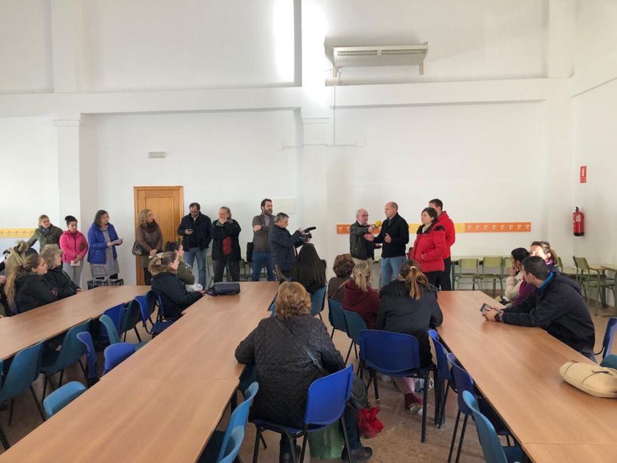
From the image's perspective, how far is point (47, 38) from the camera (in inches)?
320

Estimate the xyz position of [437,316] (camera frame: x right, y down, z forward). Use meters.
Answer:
(0.93, 0.61, 3.26)

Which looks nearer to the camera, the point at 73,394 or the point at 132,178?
the point at 73,394

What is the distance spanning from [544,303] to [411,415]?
1.25 metres

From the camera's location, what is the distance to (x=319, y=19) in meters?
7.66

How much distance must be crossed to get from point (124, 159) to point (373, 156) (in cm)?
447

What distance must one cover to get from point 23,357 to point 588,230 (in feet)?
24.4

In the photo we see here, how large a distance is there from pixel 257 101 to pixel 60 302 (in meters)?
4.75

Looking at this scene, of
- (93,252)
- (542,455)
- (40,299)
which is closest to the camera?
(542,455)

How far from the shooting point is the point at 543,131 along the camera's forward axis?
7.66 meters

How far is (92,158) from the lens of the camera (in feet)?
27.0

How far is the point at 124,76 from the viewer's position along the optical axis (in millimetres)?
8125

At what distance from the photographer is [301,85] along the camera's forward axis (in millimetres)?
7906

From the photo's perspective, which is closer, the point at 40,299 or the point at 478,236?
the point at 40,299

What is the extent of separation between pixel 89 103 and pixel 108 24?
1.47 meters

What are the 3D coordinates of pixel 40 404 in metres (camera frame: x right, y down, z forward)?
(-2.03, 1.31, 3.44)

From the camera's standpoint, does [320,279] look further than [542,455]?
Yes

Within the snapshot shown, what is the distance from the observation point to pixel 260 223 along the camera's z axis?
7.12 m

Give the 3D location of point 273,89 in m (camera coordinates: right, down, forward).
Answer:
(-0.60, -2.42, 7.76)

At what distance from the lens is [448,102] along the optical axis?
7559 millimetres

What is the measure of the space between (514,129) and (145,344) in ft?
23.0

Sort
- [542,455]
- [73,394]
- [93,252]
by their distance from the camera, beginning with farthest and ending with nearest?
[93,252] > [73,394] > [542,455]

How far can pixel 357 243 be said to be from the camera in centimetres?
668
